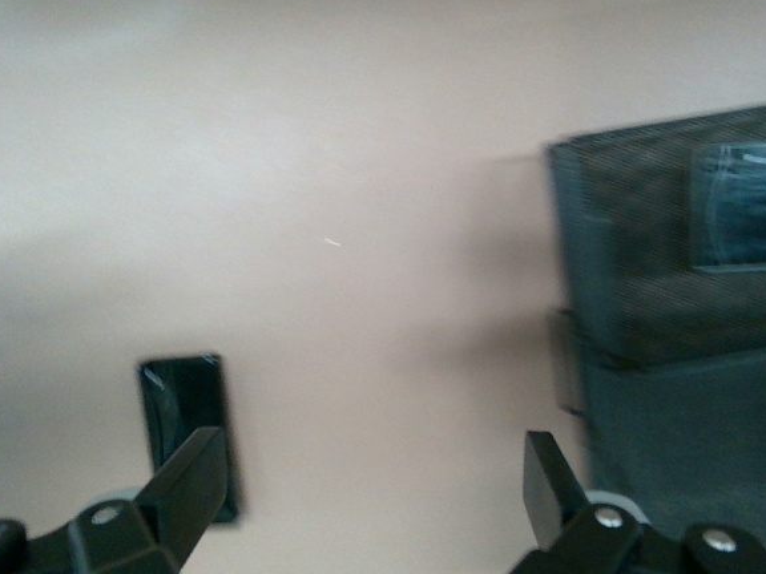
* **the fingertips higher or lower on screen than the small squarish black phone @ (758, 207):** lower
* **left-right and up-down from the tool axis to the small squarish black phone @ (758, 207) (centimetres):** right: 25 and up: 7
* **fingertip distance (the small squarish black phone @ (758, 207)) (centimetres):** 32
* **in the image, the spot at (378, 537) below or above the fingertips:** below
